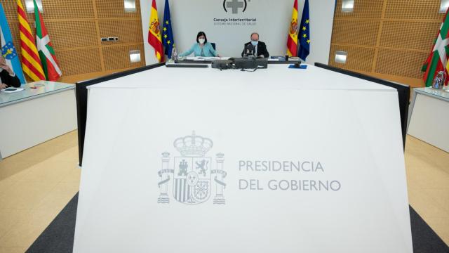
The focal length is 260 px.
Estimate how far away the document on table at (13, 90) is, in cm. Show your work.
Edges: (1, 90), (23, 90)
Real size ≈ 28.9 cm
Size in the image = 23 - 1 = 22 px
Distance = focal length * real size / size in the image = 260 * 28.9 / 22 = 341.5 cm
